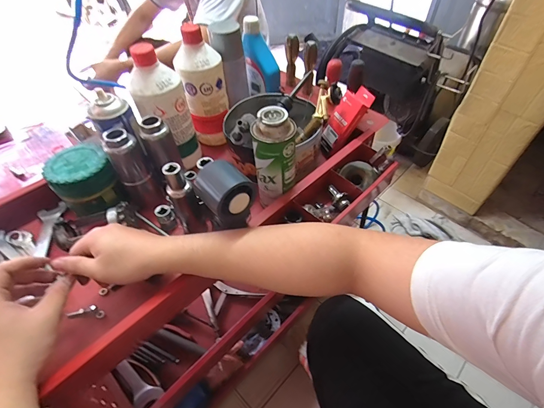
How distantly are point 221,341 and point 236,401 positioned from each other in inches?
15.12

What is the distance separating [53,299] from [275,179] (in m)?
0.324

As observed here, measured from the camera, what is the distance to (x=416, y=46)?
1.157 meters

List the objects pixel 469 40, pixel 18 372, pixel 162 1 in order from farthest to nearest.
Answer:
pixel 469 40
pixel 162 1
pixel 18 372

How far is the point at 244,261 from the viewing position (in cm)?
35.7

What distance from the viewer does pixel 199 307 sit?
72.1cm

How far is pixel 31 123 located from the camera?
1.711 m

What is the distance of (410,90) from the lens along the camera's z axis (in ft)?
4.208

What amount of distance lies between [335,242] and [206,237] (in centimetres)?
16.1

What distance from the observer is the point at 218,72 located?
1.906ft

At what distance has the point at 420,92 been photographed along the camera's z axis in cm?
124.7

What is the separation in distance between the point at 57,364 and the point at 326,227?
370mm

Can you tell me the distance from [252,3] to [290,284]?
1.264m

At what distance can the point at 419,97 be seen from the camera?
1.268m

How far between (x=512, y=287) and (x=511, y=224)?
1343 millimetres

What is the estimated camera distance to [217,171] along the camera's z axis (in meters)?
0.378

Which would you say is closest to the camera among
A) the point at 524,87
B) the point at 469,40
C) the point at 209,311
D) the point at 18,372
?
the point at 18,372

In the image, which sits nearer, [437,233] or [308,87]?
[308,87]

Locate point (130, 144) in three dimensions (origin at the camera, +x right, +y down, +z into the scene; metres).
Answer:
(-0.220, -0.092, 0.481)

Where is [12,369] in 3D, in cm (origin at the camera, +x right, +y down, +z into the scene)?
(-24.9, 16.0, 29.6)

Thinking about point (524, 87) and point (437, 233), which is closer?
point (524, 87)

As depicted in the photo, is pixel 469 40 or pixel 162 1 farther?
pixel 469 40

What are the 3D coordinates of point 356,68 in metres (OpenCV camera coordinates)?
(0.167, -0.265, 0.583)
